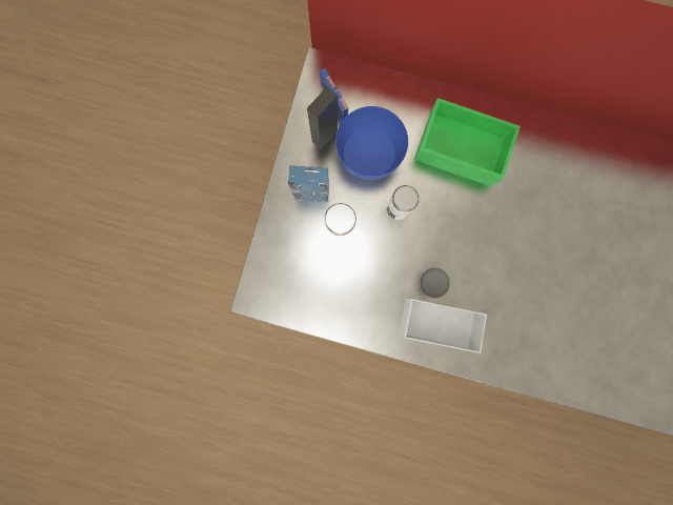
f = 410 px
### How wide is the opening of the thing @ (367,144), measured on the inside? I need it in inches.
7.3

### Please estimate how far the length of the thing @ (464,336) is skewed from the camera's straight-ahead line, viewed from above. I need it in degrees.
80

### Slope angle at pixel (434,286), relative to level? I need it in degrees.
1

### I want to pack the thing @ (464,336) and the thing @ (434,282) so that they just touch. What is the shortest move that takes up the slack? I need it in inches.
0.6

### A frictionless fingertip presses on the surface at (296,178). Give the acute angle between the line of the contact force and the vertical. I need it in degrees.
0

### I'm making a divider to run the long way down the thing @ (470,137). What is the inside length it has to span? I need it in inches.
8.2

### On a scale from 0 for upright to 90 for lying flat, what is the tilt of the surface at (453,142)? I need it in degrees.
90

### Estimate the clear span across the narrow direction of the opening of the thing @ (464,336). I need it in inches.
3.6

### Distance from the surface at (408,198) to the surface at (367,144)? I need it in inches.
9.2

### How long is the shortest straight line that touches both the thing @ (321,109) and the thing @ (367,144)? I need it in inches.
0.5

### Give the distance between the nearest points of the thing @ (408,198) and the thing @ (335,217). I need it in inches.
3.4

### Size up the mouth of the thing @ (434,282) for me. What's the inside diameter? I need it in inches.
3.1

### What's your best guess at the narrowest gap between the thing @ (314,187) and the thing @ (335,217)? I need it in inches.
0.7

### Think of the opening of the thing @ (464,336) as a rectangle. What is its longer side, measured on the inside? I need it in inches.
7.2

